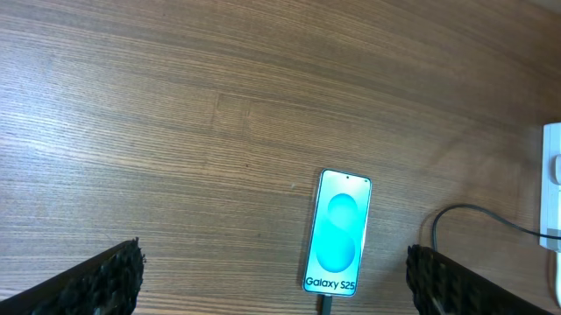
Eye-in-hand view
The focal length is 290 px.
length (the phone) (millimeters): 145
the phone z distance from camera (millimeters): 351
